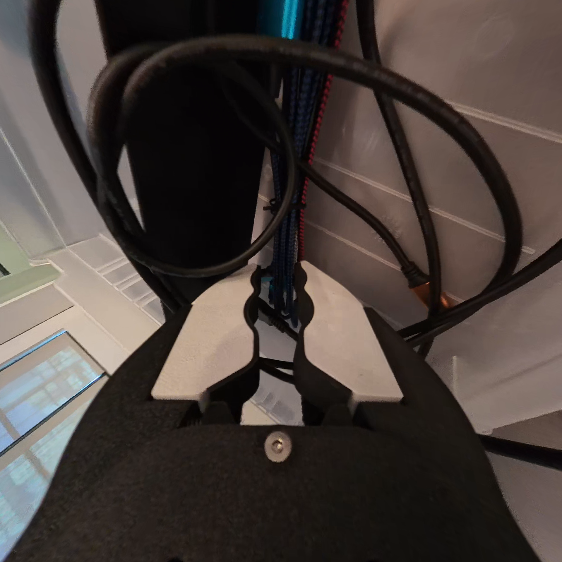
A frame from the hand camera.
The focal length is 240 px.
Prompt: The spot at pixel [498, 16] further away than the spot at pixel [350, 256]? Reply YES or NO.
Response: NO

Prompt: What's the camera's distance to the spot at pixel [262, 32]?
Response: Around 7.6 cm

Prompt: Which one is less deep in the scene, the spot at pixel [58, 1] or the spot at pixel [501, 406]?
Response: The spot at pixel [58, 1]

